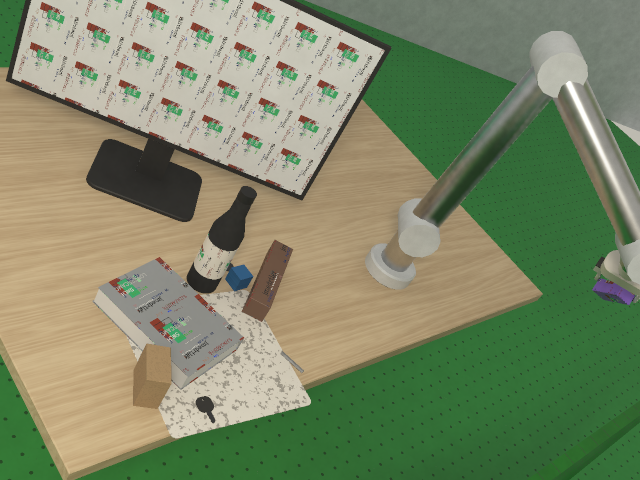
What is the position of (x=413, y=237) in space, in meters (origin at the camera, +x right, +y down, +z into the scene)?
(0.196, -0.005, 1.595)

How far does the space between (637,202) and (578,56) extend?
0.283 m

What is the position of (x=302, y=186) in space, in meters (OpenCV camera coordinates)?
(-0.036, -0.109, 1.557)

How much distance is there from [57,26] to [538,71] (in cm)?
85.7

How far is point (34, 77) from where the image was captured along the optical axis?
1.416 metres

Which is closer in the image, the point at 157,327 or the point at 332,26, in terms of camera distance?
the point at 157,327

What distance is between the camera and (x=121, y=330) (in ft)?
4.134

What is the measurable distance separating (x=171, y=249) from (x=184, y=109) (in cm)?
26.8

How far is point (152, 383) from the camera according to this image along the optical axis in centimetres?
113.5

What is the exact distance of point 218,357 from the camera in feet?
4.211

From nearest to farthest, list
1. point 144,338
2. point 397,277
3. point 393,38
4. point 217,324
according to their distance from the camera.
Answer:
point 144,338, point 217,324, point 397,277, point 393,38

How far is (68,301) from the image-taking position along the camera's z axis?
1255 mm

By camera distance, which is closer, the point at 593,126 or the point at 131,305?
the point at 131,305

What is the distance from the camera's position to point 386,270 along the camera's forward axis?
1659 millimetres

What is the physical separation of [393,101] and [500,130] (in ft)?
8.294

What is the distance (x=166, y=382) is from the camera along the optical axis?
1139mm

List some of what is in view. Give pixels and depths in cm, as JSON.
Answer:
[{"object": "monitor", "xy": [199, 88], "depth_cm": 142.2}, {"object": "bottle", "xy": [221, 244], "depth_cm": 133.3}]

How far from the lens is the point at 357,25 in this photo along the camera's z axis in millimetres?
4450
